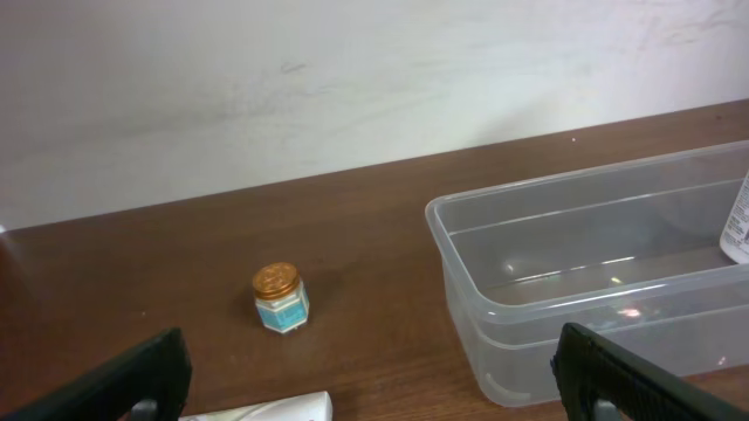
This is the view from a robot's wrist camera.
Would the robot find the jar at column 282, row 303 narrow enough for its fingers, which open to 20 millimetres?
No.
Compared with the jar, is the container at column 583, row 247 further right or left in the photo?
Right.
